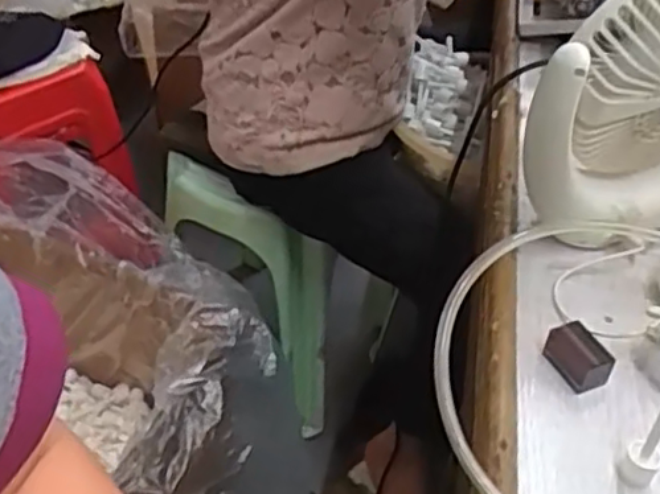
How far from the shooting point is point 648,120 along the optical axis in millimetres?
539

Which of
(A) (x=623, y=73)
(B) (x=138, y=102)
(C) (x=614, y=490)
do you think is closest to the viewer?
(C) (x=614, y=490)

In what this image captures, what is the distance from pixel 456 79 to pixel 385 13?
0.674 feet

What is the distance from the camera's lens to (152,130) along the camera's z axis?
158.5 centimetres

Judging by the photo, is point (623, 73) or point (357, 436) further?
point (357, 436)

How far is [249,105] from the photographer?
94.7cm

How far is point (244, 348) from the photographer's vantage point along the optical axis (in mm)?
853

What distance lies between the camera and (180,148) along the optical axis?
3.841 ft

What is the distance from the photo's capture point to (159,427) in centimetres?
74.2

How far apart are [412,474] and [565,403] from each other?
647mm

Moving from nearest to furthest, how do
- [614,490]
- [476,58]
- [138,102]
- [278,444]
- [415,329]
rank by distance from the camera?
[614,490], [278,444], [476,58], [415,329], [138,102]

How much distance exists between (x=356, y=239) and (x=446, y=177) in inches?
5.79

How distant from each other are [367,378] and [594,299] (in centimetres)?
96.8

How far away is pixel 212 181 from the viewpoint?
1131 millimetres

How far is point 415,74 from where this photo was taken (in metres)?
1.07

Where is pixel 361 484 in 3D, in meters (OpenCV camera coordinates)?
(0.047, 0.349, 1.161)

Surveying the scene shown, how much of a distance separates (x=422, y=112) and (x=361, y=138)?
0.13m

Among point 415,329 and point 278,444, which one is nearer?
point 278,444

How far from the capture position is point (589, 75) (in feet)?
1.64

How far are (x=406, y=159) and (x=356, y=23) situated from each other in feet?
0.75

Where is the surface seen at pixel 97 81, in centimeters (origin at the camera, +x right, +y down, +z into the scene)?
(-38.5, -27.4, 131.3)

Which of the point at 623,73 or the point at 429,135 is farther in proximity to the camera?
the point at 429,135

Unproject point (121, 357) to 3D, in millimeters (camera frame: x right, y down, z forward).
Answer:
(-282, 149, 1071)
